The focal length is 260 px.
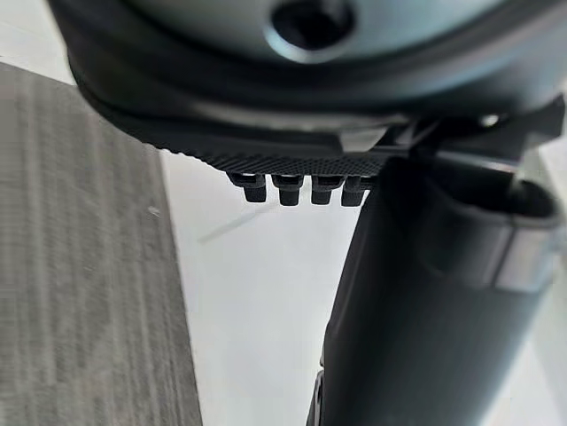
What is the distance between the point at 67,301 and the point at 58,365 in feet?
0.385

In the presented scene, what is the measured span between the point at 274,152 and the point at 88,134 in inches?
30.88

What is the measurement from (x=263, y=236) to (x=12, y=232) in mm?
473

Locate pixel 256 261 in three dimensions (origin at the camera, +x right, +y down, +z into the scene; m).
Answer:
(-0.072, 0.065, 0.493)

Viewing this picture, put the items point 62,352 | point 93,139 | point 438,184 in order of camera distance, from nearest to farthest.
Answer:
point 438,184, point 62,352, point 93,139

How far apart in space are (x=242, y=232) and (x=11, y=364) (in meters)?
0.454

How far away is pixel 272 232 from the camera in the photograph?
18.41 inches

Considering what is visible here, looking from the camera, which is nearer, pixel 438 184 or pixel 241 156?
pixel 438 184

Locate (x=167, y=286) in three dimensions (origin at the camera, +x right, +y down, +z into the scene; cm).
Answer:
(-33.3, 15.7, 69.5)

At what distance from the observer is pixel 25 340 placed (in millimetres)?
466

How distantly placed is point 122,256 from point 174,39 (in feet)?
2.333

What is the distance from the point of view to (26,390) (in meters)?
0.448

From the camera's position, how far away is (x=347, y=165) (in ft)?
0.233

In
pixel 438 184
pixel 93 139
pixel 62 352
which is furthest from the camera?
pixel 93 139

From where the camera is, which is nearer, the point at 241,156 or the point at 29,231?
the point at 241,156

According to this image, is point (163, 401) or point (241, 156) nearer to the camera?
point (241, 156)

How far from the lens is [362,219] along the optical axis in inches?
2.54

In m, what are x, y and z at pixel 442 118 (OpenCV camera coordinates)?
(0.029, -0.021, 0.051)

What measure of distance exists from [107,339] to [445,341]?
0.703 meters

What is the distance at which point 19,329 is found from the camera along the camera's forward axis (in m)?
0.464

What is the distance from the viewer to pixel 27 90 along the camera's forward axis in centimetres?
56.1

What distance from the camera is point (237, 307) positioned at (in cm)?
52.6

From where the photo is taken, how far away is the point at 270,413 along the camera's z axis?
484 mm
